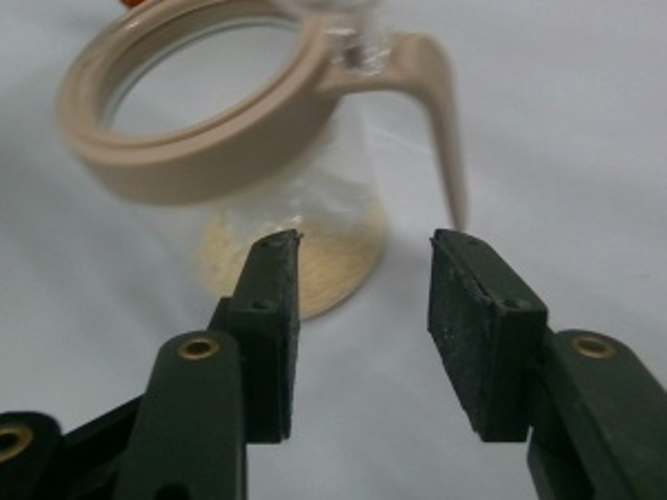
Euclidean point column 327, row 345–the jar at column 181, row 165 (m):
0.09
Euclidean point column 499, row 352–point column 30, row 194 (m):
0.28
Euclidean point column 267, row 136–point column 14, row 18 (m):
0.42
